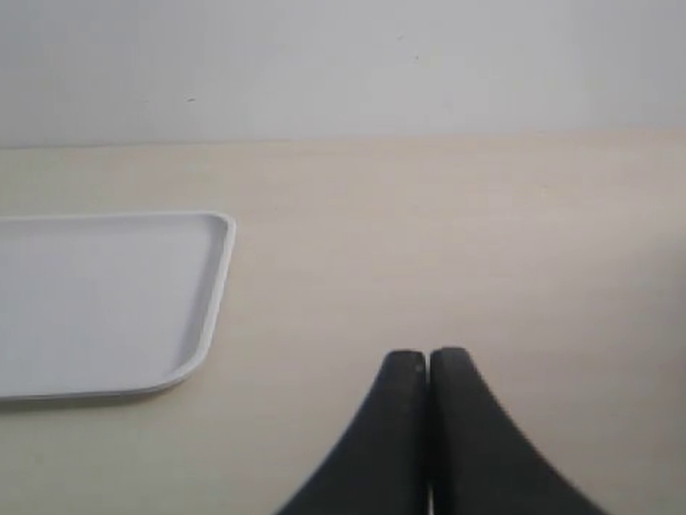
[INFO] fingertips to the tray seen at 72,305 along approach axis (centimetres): 30.7
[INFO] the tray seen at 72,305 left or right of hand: left
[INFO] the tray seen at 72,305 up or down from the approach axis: down
